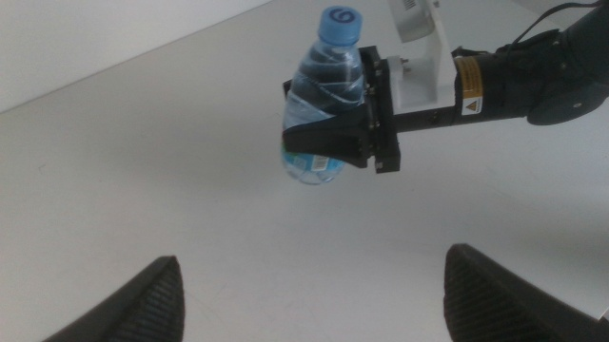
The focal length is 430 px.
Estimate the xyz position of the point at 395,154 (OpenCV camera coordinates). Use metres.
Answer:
(0.066, -0.014, 0.329)

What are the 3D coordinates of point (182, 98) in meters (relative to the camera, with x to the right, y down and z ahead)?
(-0.167, -0.098, 0.566)

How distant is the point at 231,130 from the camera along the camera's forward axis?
53.1 centimetres

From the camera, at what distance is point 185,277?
411 mm

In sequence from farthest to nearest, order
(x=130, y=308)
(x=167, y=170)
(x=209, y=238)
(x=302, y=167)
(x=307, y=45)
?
(x=307, y=45) → (x=167, y=170) → (x=209, y=238) → (x=302, y=167) → (x=130, y=308)

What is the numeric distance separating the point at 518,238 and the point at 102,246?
1.368 ft

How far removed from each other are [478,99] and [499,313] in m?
0.281

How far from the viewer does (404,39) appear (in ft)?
0.999

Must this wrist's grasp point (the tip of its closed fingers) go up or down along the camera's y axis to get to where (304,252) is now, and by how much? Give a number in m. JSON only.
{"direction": "down", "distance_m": 0.050}

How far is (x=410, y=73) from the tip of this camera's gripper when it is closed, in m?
0.264

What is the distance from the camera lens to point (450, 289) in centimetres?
11.4

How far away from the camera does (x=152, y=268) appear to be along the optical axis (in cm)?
10.5

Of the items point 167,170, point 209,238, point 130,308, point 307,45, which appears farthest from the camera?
point 307,45

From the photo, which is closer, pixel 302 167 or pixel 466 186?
pixel 302 167

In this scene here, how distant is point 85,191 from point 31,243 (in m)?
0.073

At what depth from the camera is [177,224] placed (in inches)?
17.60

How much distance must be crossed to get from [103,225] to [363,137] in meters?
0.291

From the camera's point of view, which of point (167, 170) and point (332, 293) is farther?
point (167, 170)

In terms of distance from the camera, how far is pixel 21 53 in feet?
1.709

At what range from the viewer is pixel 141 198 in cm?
46.8

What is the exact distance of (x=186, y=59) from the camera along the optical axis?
0.617m

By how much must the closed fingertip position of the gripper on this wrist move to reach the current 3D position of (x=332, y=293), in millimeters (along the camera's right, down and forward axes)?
(18, 84, 282)

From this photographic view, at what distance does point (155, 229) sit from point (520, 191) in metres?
0.392

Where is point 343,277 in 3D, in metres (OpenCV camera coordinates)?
(0.032, 0.100, 0.411)

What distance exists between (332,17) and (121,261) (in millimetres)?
302

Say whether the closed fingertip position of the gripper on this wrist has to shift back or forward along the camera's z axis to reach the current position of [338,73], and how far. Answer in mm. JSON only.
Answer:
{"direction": "forward", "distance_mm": 207}

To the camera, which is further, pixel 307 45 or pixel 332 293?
pixel 307 45
